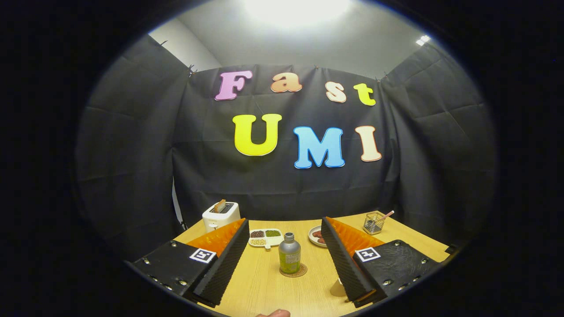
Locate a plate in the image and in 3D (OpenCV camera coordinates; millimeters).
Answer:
[316,236], at (132, 363, 552)

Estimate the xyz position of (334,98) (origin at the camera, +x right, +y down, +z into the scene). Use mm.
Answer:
(360, -565, 933)

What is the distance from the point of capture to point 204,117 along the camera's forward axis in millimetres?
815

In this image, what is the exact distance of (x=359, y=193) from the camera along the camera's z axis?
2.940 feet

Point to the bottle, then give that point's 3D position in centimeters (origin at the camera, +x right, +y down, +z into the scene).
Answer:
[289, 254], at (0.8, 27.1, 30.9)

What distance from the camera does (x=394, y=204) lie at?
0.866 m

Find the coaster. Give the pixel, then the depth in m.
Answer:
(302,270), 0.340 m

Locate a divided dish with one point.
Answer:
(265, 238)

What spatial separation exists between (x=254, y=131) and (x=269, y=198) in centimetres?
47.8

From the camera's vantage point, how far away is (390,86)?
0.849 metres

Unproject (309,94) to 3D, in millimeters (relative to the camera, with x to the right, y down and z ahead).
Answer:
(165, -569, 914)

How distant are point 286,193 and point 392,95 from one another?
128.8 cm

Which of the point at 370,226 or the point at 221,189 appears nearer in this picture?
the point at 370,226

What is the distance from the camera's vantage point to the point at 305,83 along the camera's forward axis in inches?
36.18

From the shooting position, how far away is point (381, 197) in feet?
2.959

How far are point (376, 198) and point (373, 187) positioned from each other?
0.334 ft

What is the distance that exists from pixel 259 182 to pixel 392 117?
3.975 ft

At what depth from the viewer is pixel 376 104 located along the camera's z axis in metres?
0.960

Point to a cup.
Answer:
(337, 289)

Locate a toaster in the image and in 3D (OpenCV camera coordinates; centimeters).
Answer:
[220,215], at (-25.5, 22.8, 48.5)

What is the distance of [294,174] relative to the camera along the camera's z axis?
0.873m

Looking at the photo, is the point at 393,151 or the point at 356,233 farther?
the point at 393,151

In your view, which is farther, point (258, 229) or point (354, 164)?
point (354, 164)
